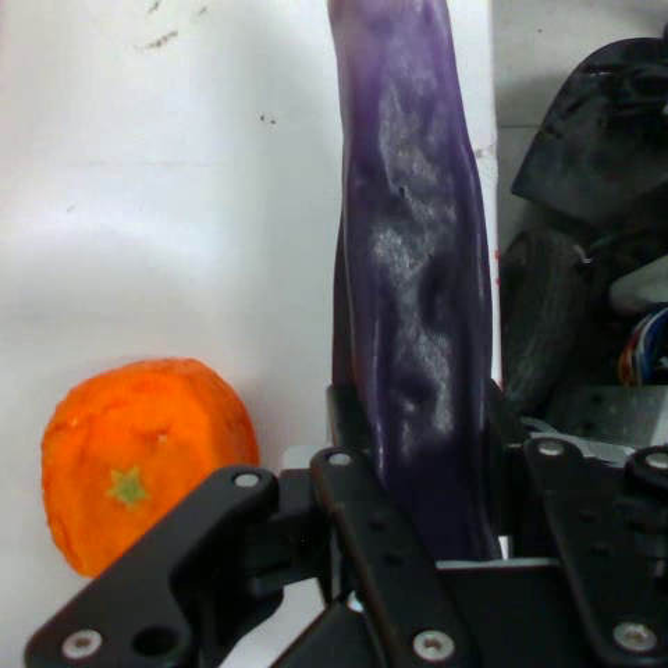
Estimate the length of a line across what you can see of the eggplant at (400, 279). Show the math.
Physical span ≈ 3.0 cm
Opposite edges: (347, 282), (489, 274)
Span in pixels = √((489 − 347)² + (282 − 274)²) = 142 px
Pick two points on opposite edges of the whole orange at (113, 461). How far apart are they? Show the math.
Physical span ≈ 6.0 cm
Opposite edges: (45, 509), (227, 383)
Span in pixels = √((227 − 45)² + (509 − 383)²) = 221 px
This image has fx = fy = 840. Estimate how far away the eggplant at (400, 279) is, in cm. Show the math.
Distance from the camera = focal length × physical span / span in pixels = 840 × 3.0 / 142 = 17.7 cm
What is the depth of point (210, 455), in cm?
20.6
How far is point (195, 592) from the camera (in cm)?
12.3
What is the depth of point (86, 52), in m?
0.265
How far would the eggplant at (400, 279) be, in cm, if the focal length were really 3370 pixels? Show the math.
Distance from the camera = focal length × physical span / span in pixels = 3370 × 3.0 / 142 = 71.2 cm
